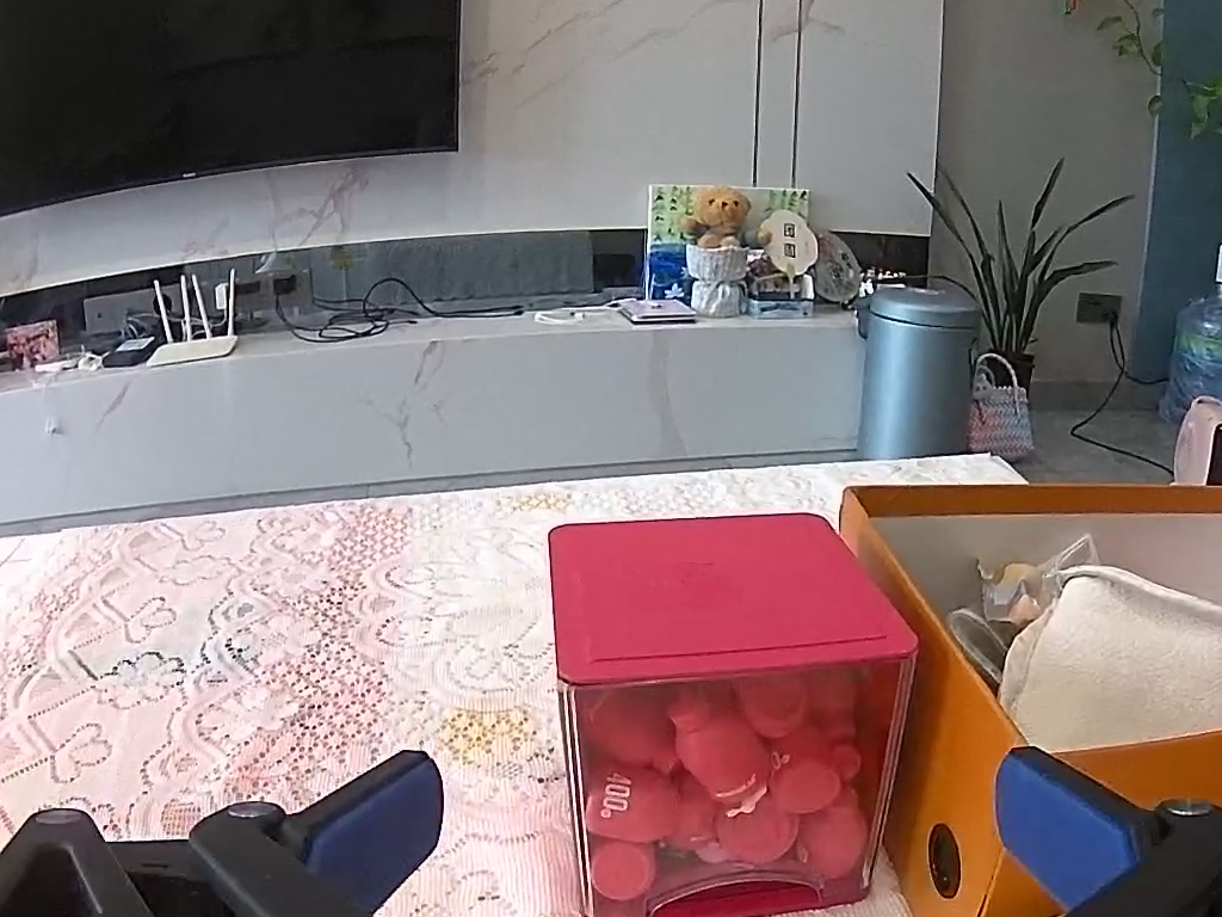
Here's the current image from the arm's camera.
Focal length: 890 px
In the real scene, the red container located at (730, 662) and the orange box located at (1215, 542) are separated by 33.1 centimeters, point to point.
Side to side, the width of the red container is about 11.0 centimeters.
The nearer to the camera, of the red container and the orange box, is the red container.
